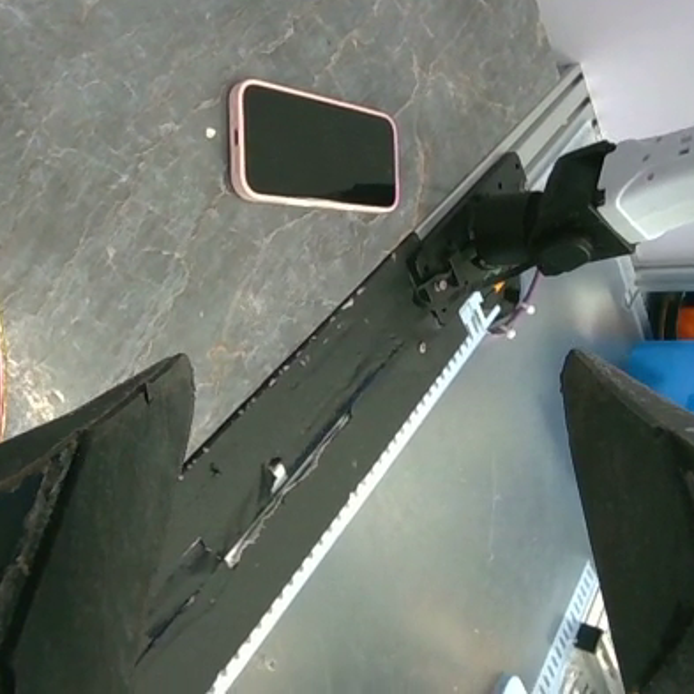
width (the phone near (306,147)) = 76 mm
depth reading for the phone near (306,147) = 464 mm
